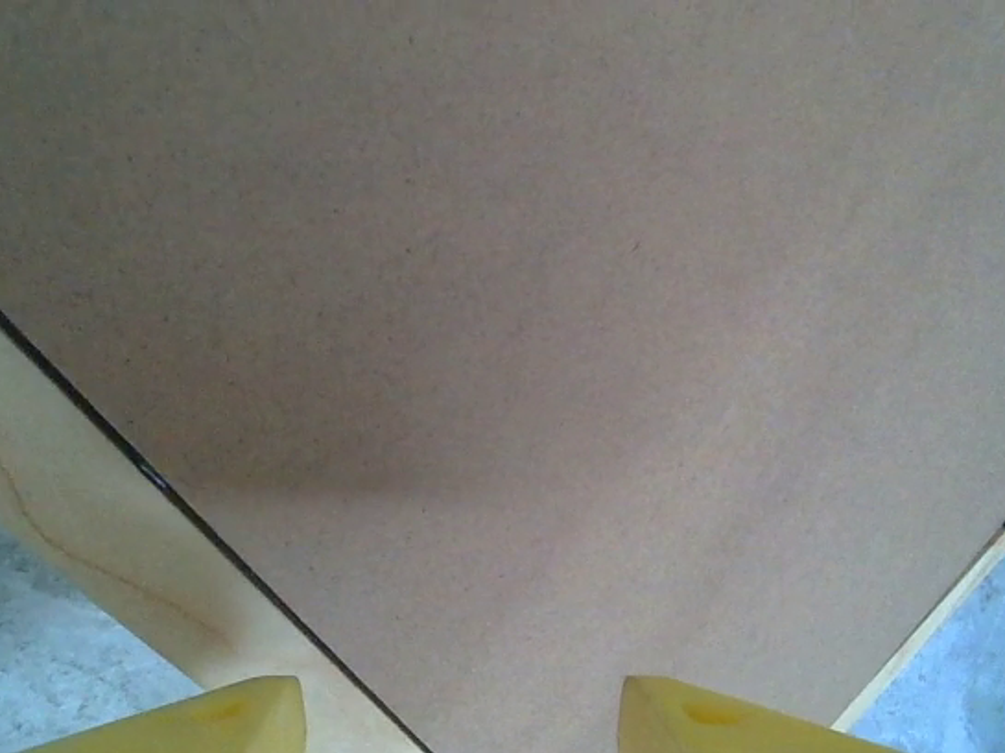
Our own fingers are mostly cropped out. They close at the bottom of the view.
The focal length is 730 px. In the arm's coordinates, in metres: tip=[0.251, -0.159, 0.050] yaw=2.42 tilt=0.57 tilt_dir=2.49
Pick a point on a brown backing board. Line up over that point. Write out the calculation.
Brown backing board: pixel (579, 342)
Going straight down, the gripper lands at: (354, 593)
Gap right in the picture: about 0.045 m
Gap up in the picture: about 0.035 m
Picture right, in the arm's axes = (cos(yaw), sin(yaw)) = (cos(2.42), sin(2.42)) = (-0.751, 0.661)
Picture up, in the arm's axes = (-sin(yaw), cos(yaw)) = (-0.661, -0.751)
Move = gap right * picture right + gap up * picture up = 0.045 * (-0.751, 0.661) + 0.035 * (-0.661, -0.751) = (-0.057, 0.003) m
Target = tip + move = (0.251, -0.159) + (-0.057, 0.003) = (0.194, -0.156) m
Distance to move = sqrt((-0.057)^2 + 0.003^2) = 0.057 m
Already lined up (within 0.02 m)? 0.057 >= 0.02, so no
